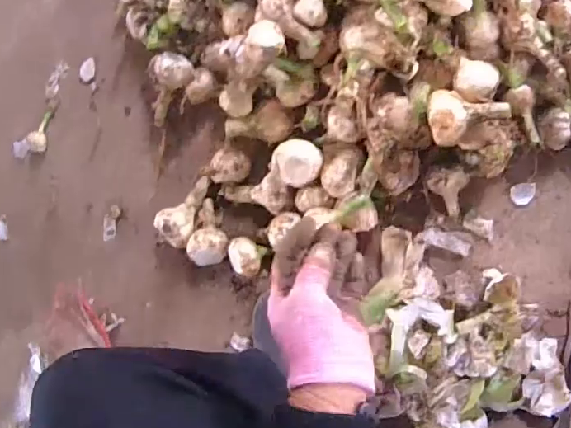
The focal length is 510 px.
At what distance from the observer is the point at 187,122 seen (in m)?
0.78

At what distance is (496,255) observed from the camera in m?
0.64

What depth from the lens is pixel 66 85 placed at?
0.85 metres

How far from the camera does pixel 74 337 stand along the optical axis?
2.448ft

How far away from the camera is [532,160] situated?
61.9cm

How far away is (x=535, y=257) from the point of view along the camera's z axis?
0.62 meters

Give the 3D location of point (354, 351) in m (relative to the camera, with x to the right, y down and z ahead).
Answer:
(0.046, 0.096, 0.345)

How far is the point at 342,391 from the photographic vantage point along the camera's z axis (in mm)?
323

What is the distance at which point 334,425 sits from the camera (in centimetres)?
31.5

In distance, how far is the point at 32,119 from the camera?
2.827 feet
